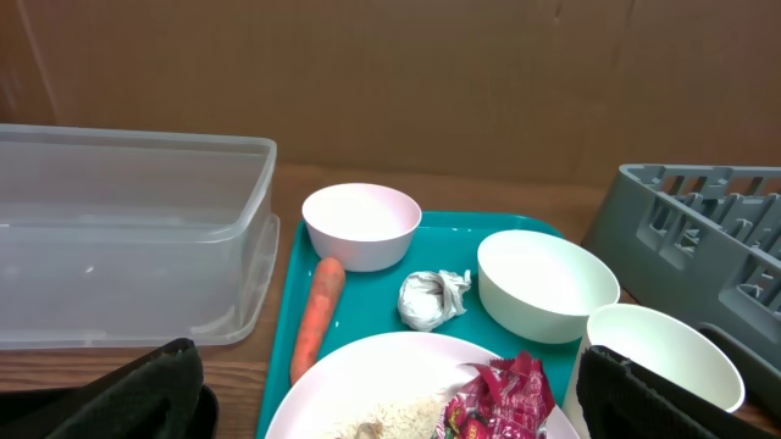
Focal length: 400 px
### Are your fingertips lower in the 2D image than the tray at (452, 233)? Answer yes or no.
yes

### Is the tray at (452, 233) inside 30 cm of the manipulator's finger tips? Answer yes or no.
no

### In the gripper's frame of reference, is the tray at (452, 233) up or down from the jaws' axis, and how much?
down: 14.6 cm

